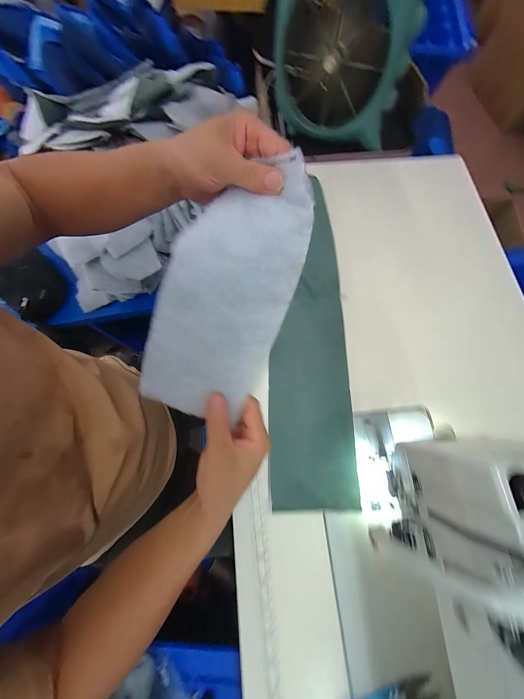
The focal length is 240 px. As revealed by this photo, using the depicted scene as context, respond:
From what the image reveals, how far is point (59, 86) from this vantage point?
0.601 m

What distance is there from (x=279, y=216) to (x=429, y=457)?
0.756 ft

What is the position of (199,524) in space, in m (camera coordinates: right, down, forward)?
(-0.062, 0.175, 0.236)

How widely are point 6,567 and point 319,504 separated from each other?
0.991ft

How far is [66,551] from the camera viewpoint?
0.841 ft

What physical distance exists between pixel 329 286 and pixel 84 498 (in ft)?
1.468

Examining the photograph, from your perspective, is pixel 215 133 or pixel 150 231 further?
pixel 150 231

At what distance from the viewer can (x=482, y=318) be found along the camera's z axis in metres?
0.417

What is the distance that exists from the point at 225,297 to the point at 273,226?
0.074 m

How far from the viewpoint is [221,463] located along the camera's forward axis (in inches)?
9.18

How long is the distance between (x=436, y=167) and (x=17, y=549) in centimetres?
83.7

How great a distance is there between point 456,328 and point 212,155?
48.9cm

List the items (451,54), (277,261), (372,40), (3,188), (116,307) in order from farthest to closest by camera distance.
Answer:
(451,54)
(116,307)
(372,40)
(3,188)
(277,261)

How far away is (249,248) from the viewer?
20.9 cm

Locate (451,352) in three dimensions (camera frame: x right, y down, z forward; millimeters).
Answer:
(361, 6, 449)

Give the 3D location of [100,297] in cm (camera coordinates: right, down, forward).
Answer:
(-42.8, -13.8, 62.2)

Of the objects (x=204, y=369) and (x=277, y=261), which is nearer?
(x=277, y=261)

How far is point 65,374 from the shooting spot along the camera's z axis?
29.8 centimetres

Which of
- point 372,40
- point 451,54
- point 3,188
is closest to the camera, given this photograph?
point 3,188

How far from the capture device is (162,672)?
17.71 inches

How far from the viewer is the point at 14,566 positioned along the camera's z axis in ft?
0.643

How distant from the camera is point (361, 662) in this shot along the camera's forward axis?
0.280 m

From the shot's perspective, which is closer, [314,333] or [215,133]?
[215,133]
